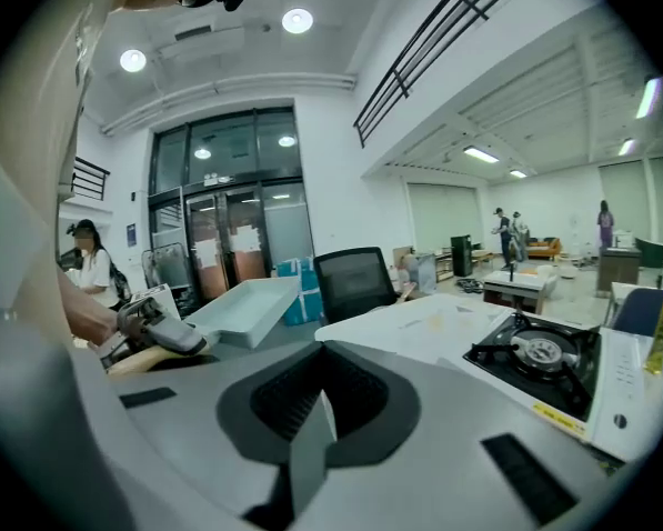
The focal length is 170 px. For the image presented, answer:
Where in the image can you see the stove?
(540, 357)

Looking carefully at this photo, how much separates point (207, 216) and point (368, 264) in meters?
3.361

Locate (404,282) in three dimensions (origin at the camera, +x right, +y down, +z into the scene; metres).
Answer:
(1.544, 0.370, 3.381)

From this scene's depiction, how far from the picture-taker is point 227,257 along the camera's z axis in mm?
2986

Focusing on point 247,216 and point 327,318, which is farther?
point 247,216

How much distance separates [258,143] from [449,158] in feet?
13.047

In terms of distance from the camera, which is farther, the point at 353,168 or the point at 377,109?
the point at 353,168

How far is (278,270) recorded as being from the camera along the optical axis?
2164mm

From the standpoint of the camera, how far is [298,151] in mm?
3208

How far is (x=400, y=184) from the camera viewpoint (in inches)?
139.61

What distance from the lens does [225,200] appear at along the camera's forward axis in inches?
112.84

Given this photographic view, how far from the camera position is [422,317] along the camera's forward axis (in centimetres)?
52.2

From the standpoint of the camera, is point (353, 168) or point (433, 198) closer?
point (353, 168)

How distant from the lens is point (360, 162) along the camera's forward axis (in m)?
3.192

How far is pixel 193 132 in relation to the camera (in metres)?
2.505

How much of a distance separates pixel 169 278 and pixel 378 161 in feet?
14.903

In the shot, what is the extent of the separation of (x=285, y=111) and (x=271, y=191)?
7.067 ft

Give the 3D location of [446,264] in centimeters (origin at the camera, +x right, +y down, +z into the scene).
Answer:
(302.2, 1.1, 392.0)
